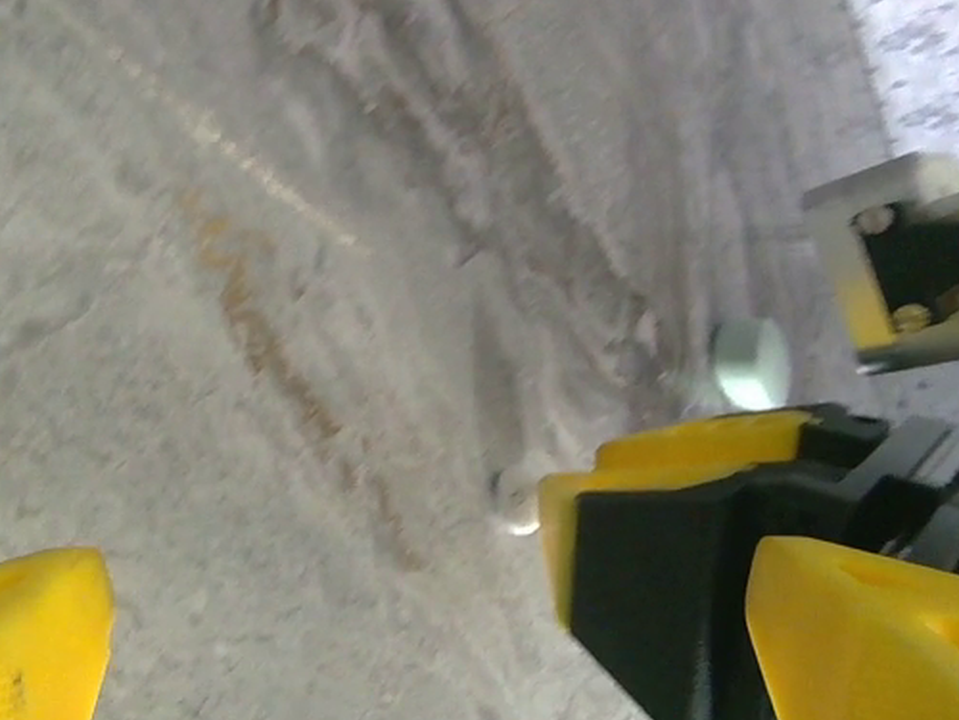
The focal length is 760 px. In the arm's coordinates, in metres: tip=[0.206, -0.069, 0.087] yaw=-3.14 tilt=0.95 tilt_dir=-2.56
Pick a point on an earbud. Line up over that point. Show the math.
Earbud: at (516, 502)
Where the gripper would land: (111, 481)
Gap right in the picture ≈ 0.141 m
Gap up in the picture ≈ -0.031 m
Picture right, in the arm's axes = (cos(yaw), sin(yaw)) = (cos(-3.14), sin(-3.14)) = (-1.000, -0.002)
Picture up, in the arm's axes = (-sin(yaw), cos(yaw)) = (0.002, -1.000)
Move = gap right · picture right + gap up · picture up = 0.141 · (-1.000, -0.002) + (-0.031) · (0.002, -1.000) = (-0.141, 0.031) m
Goal = tip + move = (0.206, -0.069) + (-0.141, 0.031) = (0.065, -0.038) m
Length of the move = √((-0.141)² + 0.031²) = 0.144 m
Lined up before moving (within 0.02 m)? 0.144 ≥ 0.02, so no
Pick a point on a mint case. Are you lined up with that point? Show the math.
Mint case: at (748, 365)
Where the gripper would land: (111, 481)
Gap right in the picture ≈ 0.316 m
Gap up in the picture ≈ 0.004 m
Picture right, in the arm's axes = (cos(yaw), sin(yaw)) = (cos(-3.14), sin(-3.14)) = (-1.000, -0.002)
Picture up, in the arm's axes = (-sin(yaw), cos(yaw)) = (0.002, -1.000)
Move = gap right · picture right + gap up · picture up = 0.316 · (-1.000, -0.002) + 0.004 · (0.002, -1.000) = (-0.316, -0.005) m
Goal = tip + move = (0.206, -0.069) + (-0.316, -0.005) = (-0.110, -0.074) m
Length of the move = √((-0.316)² + (-0.005)²) = 0.316 m
Lined up (within 0.02 m)? 0.316 ≥ 0.02, so no
